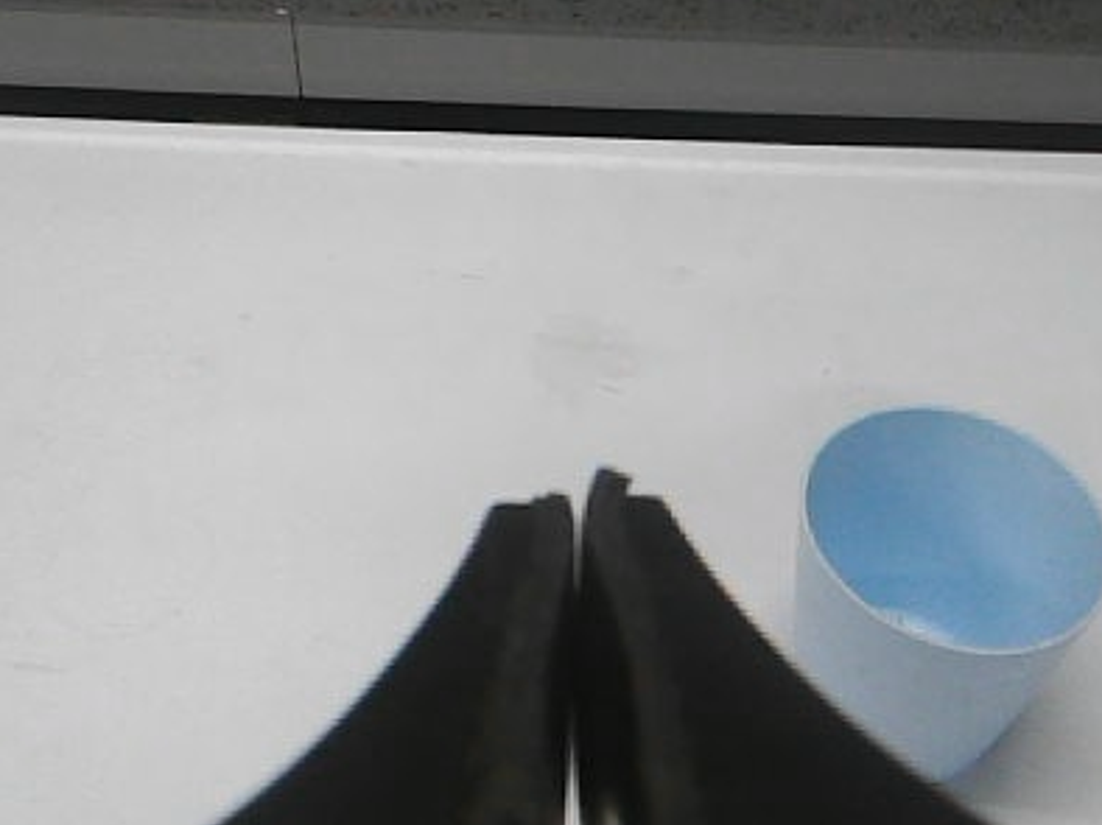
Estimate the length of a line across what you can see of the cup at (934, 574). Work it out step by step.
Real size ≈ 7.5 cm
Edges: (810, 479), (1052, 664)
Size in the image = √((1052 − 810)² + (664 − 479)²) = 305 px
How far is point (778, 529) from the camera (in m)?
0.441
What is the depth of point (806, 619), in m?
0.359
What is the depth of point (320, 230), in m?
0.537
